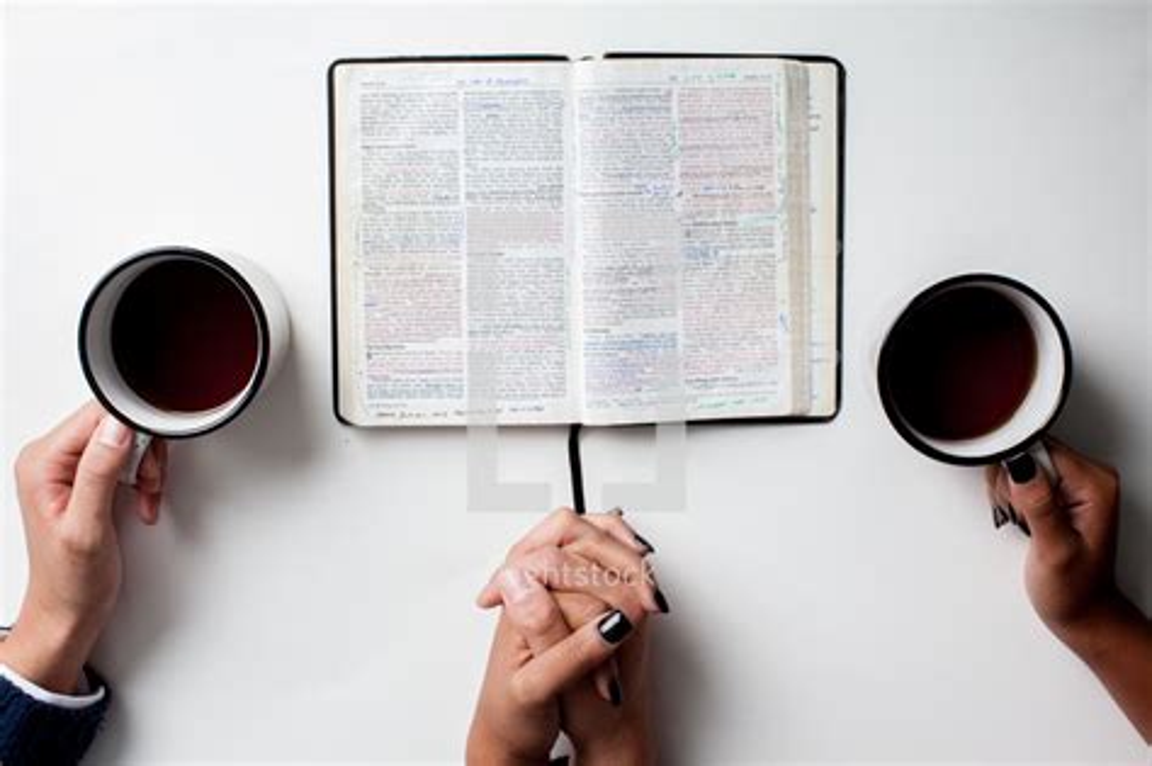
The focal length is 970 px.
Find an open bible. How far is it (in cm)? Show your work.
Position in the image: (586, 239)
Opposite edges: (334, 244), (839, 234)
Span in the image = √((839 − 334)² + (244 − 234)²) = 505 px
Physical span ≈ 26.0 cm
Depth = focal length × physical span ÷ span in the image = 970 × 26.0 ÷ 505 = 49.9 cm
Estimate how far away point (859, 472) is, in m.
0.51
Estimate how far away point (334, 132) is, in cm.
49.7
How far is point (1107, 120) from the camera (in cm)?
51.3
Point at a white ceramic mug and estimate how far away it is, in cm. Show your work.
Position in the image: (132, 400)
Opposite edges: (96, 395), (275, 288)
Span in the image = √((275 − 96)² + (395 − 288)²) = 209 px
Physical span ≈ 9.7 cm
Depth = focal length × physical span ÷ span in the image = 970 × 9.7 ÷ 209 = 45.0 cm
